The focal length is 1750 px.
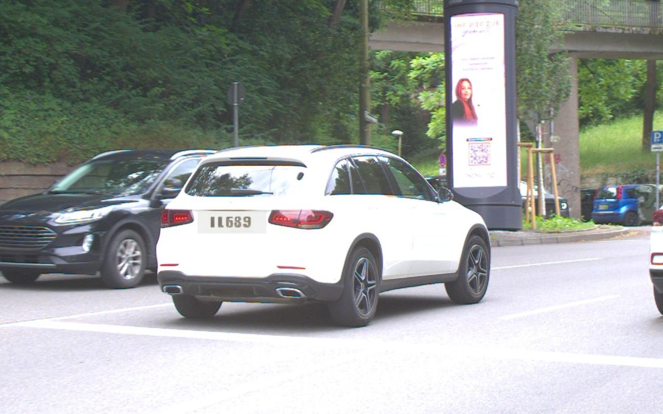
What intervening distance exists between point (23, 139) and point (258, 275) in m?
12.9

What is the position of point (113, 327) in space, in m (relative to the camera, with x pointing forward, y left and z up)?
(15.50, 1.94, -1.06)

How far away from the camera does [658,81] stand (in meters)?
76.8

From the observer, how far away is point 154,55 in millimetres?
30695

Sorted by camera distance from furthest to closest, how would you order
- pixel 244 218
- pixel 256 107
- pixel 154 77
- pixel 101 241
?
pixel 256 107 > pixel 154 77 > pixel 101 241 > pixel 244 218

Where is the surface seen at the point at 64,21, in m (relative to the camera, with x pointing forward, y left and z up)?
(28.77, 4.41, 3.04)

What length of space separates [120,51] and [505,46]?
7.72 metres

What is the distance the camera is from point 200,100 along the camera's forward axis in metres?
30.9

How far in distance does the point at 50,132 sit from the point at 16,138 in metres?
0.87

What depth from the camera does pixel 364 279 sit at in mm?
15460

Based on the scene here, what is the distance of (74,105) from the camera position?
28.6 meters

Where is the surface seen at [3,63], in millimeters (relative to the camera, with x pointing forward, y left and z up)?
(28498, 5366, 2325)

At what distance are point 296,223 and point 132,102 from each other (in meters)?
15.5

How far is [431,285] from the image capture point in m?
17.2

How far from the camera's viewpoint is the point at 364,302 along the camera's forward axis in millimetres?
15522

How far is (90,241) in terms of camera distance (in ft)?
66.4

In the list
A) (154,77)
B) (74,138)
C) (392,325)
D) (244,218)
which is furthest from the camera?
(154,77)

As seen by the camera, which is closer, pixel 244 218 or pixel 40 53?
pixel 244 218

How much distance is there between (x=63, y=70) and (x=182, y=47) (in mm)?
3646

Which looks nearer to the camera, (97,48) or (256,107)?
(97,48)

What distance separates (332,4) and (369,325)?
92.7 feet

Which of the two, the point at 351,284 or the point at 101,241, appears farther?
the point at 101,241

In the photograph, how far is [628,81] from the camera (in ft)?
257
